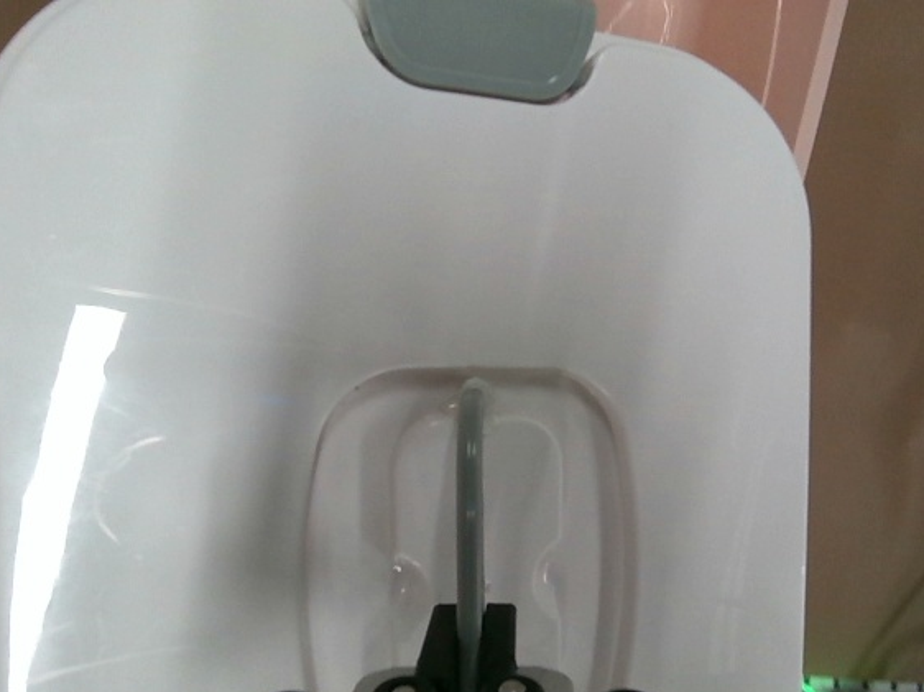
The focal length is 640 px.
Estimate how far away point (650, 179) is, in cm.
19.5
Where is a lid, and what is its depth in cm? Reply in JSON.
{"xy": [196, 212], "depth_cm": 16.6}
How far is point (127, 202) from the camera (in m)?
0.159
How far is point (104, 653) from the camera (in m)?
0.161
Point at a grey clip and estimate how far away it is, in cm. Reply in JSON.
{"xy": [472, 43], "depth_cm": 17.9}
